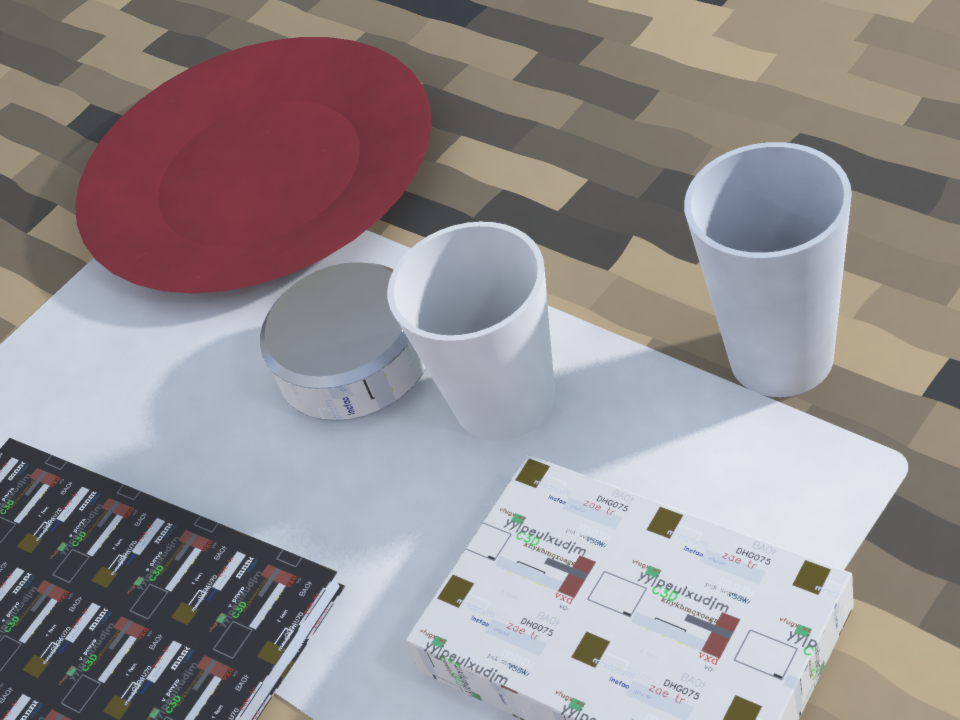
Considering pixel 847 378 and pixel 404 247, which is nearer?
pixel 847 378

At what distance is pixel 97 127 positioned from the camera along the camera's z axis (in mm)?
942

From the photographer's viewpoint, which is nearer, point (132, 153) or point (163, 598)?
point (163, 598)

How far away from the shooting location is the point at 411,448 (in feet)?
2.325

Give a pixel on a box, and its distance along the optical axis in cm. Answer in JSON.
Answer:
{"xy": [627, 610], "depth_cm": 59.2}

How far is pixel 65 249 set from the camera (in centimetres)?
86.8

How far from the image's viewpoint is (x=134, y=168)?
88.6cm

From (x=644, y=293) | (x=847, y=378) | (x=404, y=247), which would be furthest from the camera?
(x=404, y=247)

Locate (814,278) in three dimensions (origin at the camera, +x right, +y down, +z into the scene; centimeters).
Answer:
(14.3, -3.5, 61.2)

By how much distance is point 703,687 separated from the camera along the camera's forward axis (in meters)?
0.562

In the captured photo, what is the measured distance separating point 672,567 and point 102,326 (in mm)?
381

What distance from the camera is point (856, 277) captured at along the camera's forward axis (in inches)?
28.27

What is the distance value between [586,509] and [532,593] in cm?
4.7

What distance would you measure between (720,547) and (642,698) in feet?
0.247

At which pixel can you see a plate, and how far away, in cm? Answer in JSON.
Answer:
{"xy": [253, 165], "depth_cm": 87.3}

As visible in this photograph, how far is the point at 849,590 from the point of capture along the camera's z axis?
1.922ft

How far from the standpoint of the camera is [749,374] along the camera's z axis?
0.675m

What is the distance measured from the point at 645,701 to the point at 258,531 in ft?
0.734

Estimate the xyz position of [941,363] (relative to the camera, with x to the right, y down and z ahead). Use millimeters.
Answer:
(217, 2, 673)
